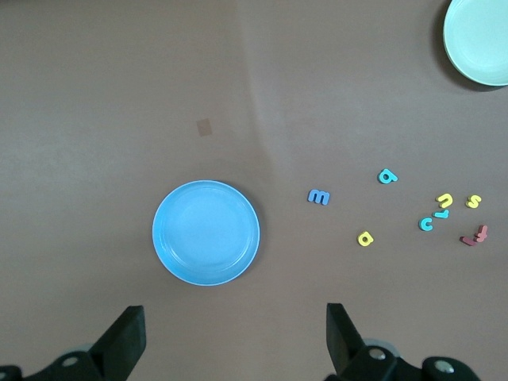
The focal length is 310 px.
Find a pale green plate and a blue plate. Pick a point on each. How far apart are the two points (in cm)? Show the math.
Pale green plate: at (479, 40), depth: about 54.9 cm
Blue plate: at (205, 232), depth: about 58.4 cm
Offset across the image: about 60.9 cm
Depth offset = 58.4 - 54.9 = 3.5 cm
Distance = sqrt(offset across the image^2 + depth offset^2) = sqrt(60.9^2 + 3.5^2) = 61.0 cm
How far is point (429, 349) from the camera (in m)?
0.607
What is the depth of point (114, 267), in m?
0.597
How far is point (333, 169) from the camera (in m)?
0.577
